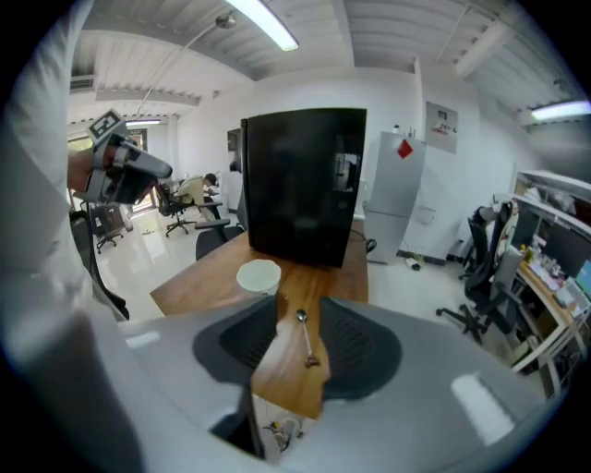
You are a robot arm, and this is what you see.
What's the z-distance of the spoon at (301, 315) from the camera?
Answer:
Roughly 12 inches from the viewpoint.
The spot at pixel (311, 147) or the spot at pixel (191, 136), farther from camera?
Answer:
That would be the spot at pixel (191, 136).
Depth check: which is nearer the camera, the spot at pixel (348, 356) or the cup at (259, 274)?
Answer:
Going with the spot at pixel (348, 356).
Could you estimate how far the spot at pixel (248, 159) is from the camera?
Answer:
16 inches from the camera.
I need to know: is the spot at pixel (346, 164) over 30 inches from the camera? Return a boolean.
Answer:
False
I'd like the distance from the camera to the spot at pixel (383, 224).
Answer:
Roughly 56 inches from the viewpoint.
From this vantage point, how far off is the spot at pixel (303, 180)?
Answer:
Looks like 14 inches.
